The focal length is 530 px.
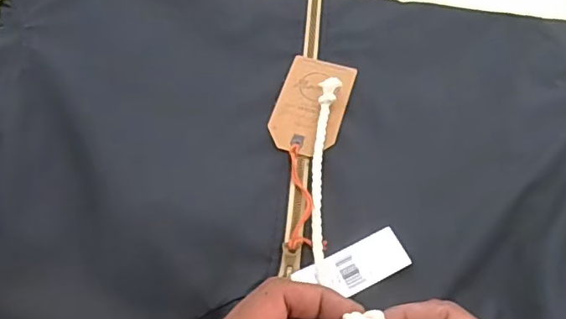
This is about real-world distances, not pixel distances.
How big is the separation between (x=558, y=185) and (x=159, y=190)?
304mm

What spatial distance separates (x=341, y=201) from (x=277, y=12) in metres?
0.208

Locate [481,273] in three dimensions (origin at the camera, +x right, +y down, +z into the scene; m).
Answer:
(0.142, 0.081, 0.367)

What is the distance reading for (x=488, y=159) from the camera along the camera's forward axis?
420 mm

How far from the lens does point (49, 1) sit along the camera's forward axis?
1.608 feet

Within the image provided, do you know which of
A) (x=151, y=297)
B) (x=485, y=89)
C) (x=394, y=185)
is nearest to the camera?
(x=151, y=297)

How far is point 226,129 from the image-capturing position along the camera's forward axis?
440mm

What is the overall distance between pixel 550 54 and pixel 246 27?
28.6 cm

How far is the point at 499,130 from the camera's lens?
1.426 feet

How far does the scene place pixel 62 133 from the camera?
415mm

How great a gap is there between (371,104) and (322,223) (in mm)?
123

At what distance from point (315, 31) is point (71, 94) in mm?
222

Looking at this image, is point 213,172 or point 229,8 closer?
point 213,172

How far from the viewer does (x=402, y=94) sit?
1.512ft

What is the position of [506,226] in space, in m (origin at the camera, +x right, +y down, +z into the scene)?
(0.168, 0.050, 0.385)

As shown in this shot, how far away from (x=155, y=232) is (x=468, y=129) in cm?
26.6

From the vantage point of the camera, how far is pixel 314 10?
0.513m

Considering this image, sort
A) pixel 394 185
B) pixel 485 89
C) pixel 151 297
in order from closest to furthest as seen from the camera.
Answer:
pixel 151 297, pixel 394 185, pixel 485 89

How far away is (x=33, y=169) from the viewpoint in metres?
0.398

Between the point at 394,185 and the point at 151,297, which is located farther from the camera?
the point at 394,185

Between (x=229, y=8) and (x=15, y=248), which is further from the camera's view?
(x=229, y=8)

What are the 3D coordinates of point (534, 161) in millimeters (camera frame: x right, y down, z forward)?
(203, 2, 410)

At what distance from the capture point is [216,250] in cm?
38.6
